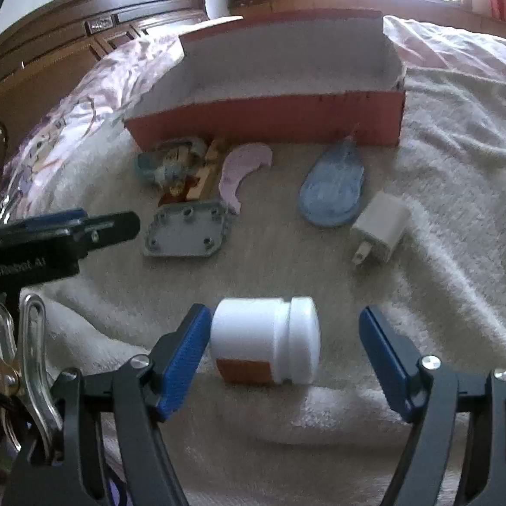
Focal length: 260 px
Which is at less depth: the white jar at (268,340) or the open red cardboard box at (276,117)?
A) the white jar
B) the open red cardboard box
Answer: A
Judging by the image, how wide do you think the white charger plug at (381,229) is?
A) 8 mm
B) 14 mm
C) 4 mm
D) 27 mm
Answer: D
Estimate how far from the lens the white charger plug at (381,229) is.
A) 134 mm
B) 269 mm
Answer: A
